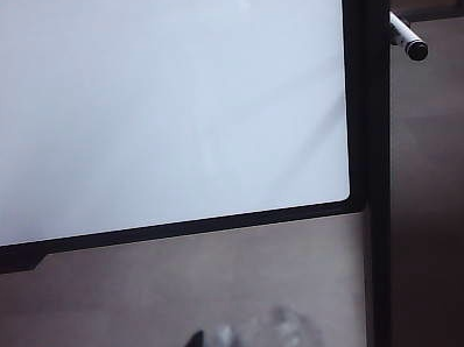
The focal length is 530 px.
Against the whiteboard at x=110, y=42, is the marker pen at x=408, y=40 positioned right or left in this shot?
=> Right.
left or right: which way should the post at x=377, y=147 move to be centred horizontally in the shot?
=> Left.
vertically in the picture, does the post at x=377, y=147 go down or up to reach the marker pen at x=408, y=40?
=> Up.
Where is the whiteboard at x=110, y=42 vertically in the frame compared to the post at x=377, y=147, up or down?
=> Up.
